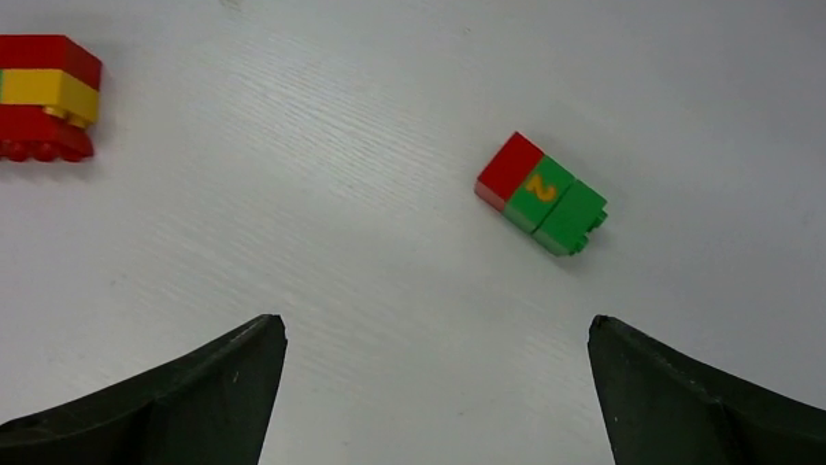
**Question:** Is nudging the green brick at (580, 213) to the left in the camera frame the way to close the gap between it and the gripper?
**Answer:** Yes.

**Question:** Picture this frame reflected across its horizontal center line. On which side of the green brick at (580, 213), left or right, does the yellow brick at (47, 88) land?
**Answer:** Left.

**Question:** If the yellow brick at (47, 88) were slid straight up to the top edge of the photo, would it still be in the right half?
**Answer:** No.

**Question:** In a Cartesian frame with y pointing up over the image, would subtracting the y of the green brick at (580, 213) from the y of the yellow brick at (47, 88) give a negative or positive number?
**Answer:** Positive.

